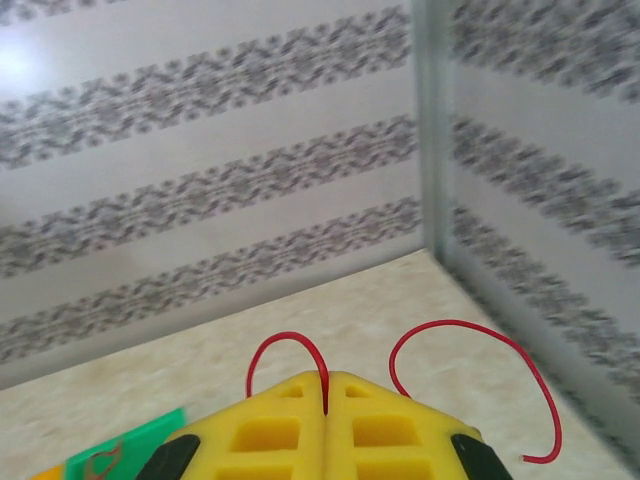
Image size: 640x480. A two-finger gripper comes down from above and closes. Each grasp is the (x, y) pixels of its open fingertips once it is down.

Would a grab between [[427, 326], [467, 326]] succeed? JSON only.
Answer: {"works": false, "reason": "too_narrow"}

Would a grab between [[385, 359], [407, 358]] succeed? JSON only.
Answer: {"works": true}

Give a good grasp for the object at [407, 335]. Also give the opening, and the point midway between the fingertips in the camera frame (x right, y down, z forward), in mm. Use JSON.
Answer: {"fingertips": [[446, 312], [448, 341]], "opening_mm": 52, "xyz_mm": [172, 111, 529]}

